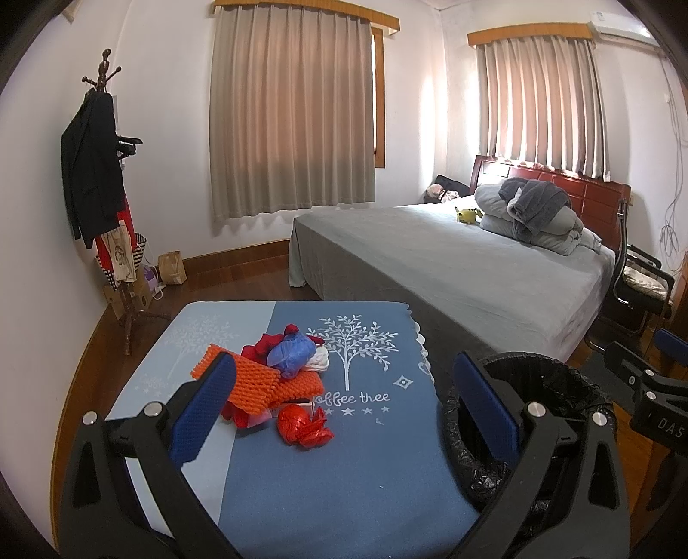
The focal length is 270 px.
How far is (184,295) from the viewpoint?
1.765 m

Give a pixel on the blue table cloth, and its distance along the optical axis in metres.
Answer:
[336,465], 0.283 metres

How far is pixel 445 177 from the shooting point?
2.861m

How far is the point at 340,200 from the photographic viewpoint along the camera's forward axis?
240.9 centimetres

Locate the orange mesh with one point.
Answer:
(258, 383)

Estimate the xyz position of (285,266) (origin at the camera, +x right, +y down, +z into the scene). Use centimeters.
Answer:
(-54.2, -14.3, 227.9)

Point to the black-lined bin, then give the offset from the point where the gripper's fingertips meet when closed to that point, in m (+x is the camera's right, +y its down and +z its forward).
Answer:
[555, 379], offset (0.415, 0.157, 0.247)

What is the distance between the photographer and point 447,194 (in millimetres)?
2696

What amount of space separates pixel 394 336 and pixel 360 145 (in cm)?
222.7

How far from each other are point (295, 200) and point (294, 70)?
1204 mm

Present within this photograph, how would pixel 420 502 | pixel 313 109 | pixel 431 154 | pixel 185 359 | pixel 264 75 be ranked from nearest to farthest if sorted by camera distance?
pixel 420 502
pixel 185 359
pixel 264 75
pixel 313 109
pixel 431 154

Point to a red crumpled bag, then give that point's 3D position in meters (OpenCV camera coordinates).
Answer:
(303, 426), at (-0.057, 0.188, 0.306)

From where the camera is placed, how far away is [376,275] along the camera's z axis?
1.050 m

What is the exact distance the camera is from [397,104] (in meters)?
2.366

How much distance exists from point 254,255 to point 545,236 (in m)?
2.259

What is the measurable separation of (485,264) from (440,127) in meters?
2.594

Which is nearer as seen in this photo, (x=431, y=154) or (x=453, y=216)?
(x=453, y=216)

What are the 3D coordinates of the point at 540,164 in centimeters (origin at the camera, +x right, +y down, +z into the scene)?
(183.7, -112.8, 182.5)

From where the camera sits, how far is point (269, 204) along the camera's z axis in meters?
2.087

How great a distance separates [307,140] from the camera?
2008 mm

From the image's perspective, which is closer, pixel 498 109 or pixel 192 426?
pixel 192 426
